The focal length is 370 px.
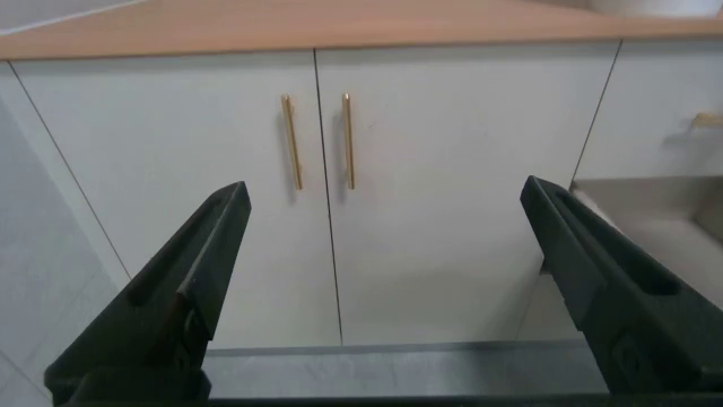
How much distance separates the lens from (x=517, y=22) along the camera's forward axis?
1.592 feet

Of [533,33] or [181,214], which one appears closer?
[533,33]

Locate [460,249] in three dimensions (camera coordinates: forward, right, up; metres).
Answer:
(0.701, 0.187, -0.077)

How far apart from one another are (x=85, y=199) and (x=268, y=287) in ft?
1.162

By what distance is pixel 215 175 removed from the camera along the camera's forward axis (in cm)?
59.0

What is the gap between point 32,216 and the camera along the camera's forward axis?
22.06 inches

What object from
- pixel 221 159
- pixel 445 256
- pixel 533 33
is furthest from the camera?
pixel 445 256

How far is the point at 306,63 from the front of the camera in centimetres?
48.3

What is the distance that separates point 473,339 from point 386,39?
27.92 inches

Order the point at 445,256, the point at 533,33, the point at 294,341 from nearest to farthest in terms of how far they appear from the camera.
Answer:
the point at 533,33, the point at 445,256, the point at 294,341

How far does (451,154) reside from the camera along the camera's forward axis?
0.574 m

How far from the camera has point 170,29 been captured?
51.9 cm

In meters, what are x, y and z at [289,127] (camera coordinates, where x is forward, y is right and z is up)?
(0.517, -0.099, 0.113)

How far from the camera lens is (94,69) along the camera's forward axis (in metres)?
0.486

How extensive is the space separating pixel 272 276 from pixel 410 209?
0.307 m

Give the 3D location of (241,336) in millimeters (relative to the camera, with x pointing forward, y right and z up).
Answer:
(860, -278, -297)

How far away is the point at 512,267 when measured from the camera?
0.732m

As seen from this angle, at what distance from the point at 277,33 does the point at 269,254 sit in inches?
15.48

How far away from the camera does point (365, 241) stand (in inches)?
26.83

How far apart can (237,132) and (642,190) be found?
2.560 feet

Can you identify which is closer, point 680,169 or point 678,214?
point 680,169

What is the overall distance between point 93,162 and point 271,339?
526 mm

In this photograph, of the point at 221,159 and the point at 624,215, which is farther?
the point at 624,215
